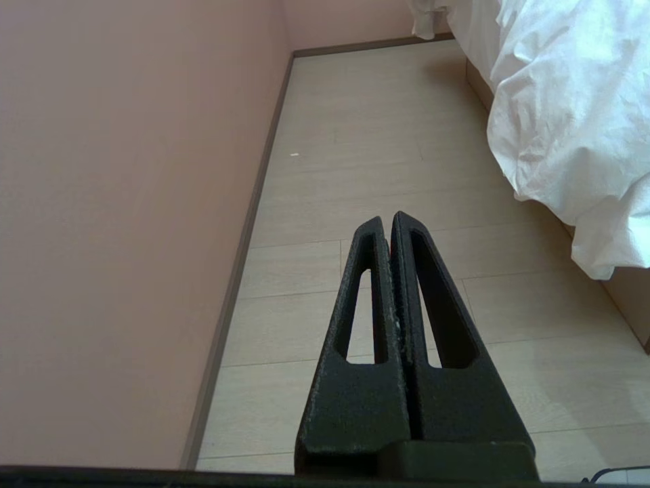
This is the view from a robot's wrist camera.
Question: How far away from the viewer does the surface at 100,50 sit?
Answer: In camera coordinates, the surface at 100,50 has a depth of 66.1 cm.

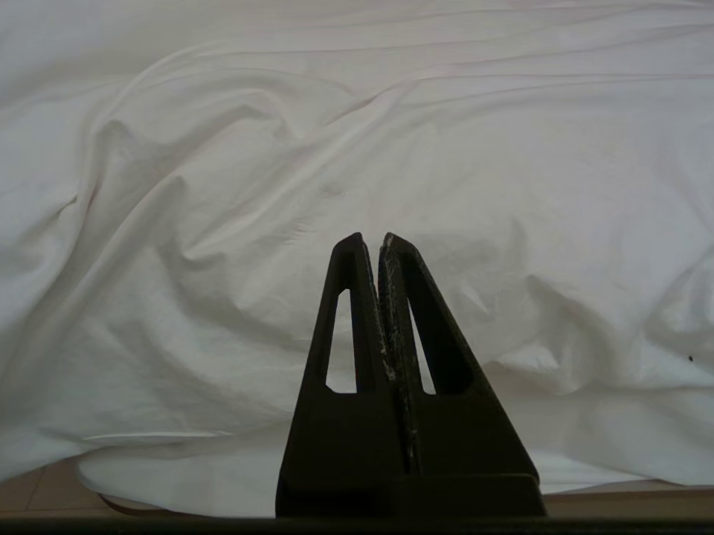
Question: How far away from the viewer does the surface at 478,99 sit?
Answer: In camera coordinates, the surface at 478,99 has a depth of 37.4 cm.

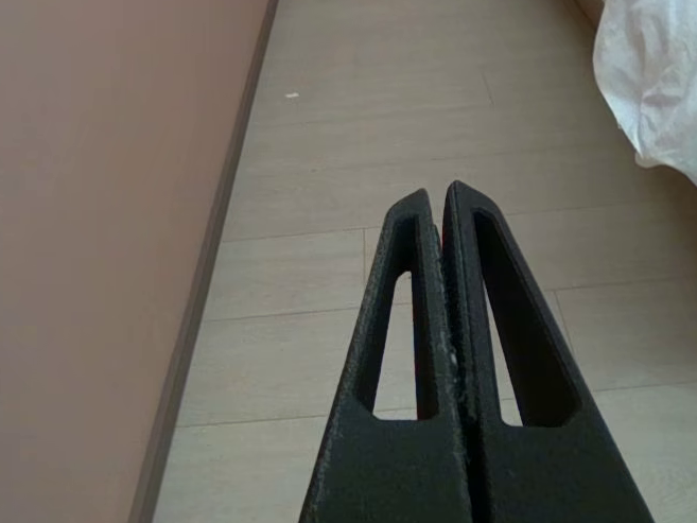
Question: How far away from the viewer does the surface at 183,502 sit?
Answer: In camera coordinates, the surface at 183,502 has a depth of 88.4 cm.

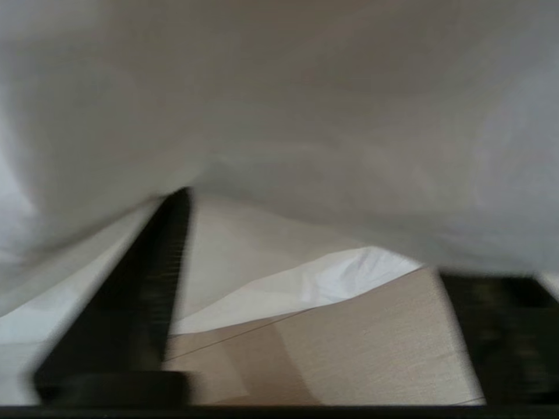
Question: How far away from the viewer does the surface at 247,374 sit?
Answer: In camera coordinates, the surface at 247,374 has a depth of 65.9 cm.

